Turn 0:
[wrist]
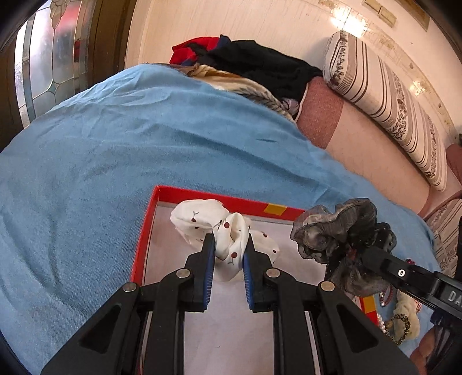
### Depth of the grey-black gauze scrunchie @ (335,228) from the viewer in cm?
13cm

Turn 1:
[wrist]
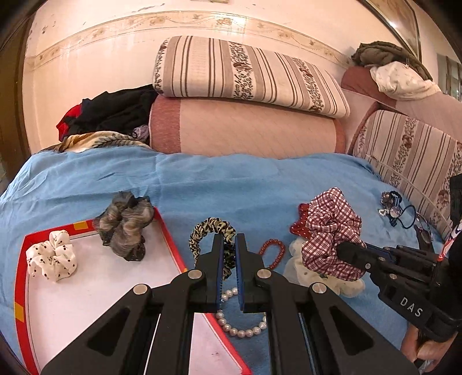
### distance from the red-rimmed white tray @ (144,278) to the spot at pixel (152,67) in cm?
79cm

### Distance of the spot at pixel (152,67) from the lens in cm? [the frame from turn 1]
57cm

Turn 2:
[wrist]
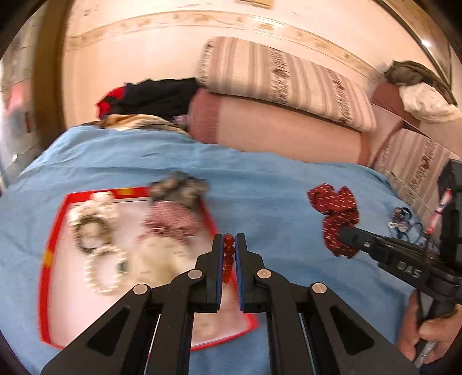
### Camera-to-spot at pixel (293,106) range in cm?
53cm

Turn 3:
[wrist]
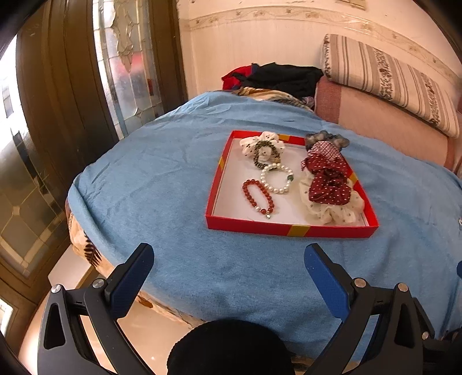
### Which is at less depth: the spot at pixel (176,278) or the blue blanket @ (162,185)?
the spot at pixel (176,278)

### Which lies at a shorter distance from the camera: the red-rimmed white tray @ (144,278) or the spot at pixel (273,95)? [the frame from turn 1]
the red-rimmed white tray @ (144,278)

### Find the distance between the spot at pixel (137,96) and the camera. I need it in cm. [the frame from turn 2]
58cm

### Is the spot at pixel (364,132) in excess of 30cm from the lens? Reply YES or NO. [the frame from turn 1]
YES

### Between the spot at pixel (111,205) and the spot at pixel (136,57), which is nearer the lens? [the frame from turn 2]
the spot at pixel (111,205)

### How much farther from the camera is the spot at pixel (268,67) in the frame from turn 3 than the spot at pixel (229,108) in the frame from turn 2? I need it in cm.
16cm

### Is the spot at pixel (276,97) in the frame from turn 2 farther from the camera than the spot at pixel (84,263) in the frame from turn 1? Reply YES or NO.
YES

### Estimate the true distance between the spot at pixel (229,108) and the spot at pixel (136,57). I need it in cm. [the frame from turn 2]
61cm

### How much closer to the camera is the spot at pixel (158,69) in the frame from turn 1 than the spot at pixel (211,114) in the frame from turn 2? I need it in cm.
17cm

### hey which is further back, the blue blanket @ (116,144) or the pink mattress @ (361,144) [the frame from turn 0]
the pink mattress

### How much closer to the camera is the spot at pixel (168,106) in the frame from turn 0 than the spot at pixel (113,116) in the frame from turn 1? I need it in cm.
18cm

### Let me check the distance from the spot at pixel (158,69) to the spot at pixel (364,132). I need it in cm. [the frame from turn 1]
87cm

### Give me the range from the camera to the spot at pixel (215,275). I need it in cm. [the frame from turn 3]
20cm

